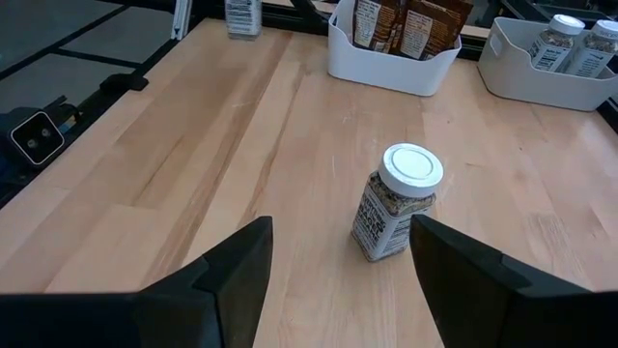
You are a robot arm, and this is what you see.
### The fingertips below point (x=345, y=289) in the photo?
No.

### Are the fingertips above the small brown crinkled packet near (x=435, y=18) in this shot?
No.

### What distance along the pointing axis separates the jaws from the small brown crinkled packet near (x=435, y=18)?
15.2 inches.

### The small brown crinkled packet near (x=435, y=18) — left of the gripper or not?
No.

